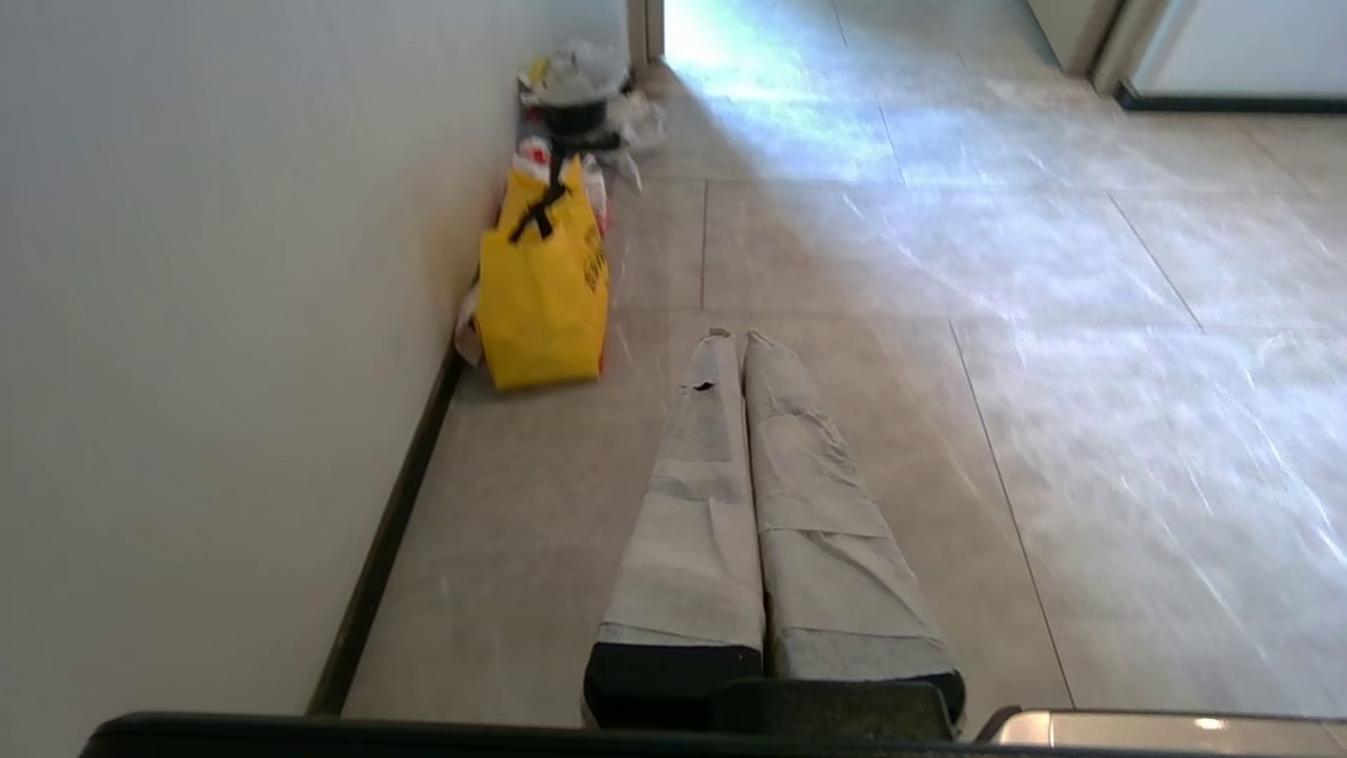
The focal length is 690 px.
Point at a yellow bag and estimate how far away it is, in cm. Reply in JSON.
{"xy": [544, 266], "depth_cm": 86.1}
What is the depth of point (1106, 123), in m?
1.611
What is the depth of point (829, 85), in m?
1.745
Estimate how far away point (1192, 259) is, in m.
1.248
